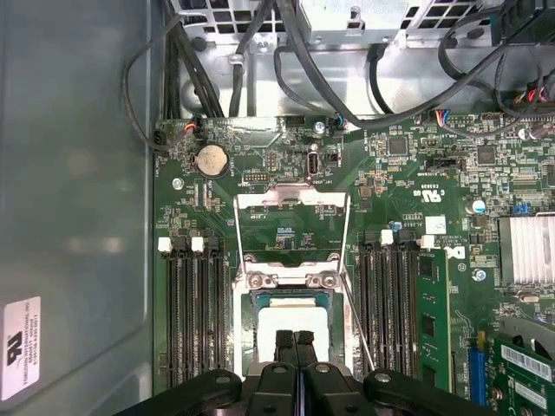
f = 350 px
depth of the cpu cover at (x=288, y=199): 23 cm
closer: pixel (x=67, y=72) or pixel (x=335, y=214): Pixel (x=67, y=72)
depth reading for pixel (x=210, y=48): 25 cm
depth reading for pixel (x=183, y=226): 23 cm
nearest to cam (pixel (x=110, y=373)|pixel (x=294, y=328)): Pixel (x=110, y=373)
